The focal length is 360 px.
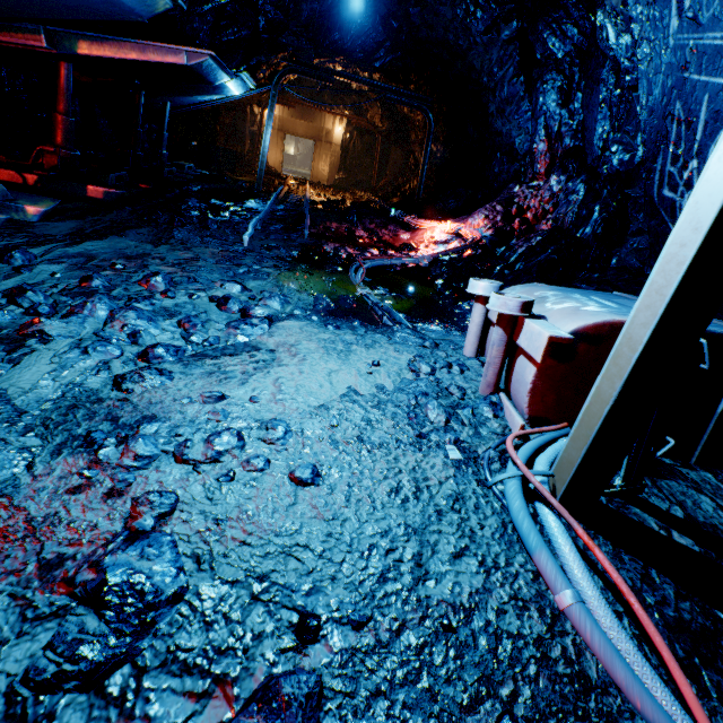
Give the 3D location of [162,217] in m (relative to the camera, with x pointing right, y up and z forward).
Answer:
(-2.90, 2.09, 5.26)

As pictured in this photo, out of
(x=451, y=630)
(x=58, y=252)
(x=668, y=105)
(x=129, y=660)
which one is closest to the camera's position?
(x=129, y=660)

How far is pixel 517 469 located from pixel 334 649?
3.60 feet

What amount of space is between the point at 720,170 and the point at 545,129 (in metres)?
7.37

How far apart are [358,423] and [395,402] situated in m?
0.35

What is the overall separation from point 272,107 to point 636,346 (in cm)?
1254

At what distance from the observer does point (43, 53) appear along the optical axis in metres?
4.68

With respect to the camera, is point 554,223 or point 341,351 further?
point 554,223

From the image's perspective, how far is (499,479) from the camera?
5.34 ft

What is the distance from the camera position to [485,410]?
2.26m

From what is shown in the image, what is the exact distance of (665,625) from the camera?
4.12 feet

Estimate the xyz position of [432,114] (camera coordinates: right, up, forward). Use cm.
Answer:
(221, 771, 1130)

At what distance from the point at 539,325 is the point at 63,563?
225cm

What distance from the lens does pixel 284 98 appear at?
18484 mm

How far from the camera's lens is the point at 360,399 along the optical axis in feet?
6.95

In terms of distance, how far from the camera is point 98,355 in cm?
202

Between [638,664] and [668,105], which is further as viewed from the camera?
[668,105]

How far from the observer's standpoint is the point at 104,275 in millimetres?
3049

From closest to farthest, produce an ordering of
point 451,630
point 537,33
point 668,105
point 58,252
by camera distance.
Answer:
point 451,630 → point 668,105 → point 58,252 → point 537,33

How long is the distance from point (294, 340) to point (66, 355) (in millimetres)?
1333

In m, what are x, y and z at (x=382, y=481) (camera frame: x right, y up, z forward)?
(0.09, -0.52, 1.57)

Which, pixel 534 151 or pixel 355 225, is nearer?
pixel 534 151

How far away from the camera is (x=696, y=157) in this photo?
268cm
